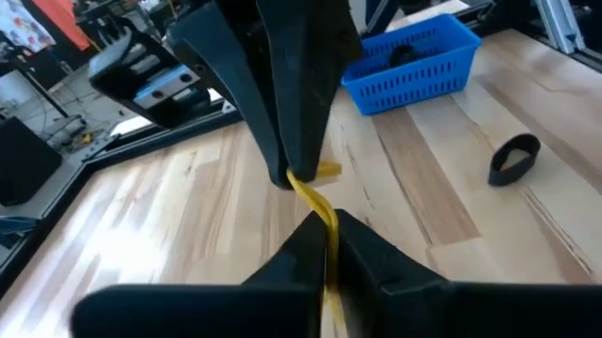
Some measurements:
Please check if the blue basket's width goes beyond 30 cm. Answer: no
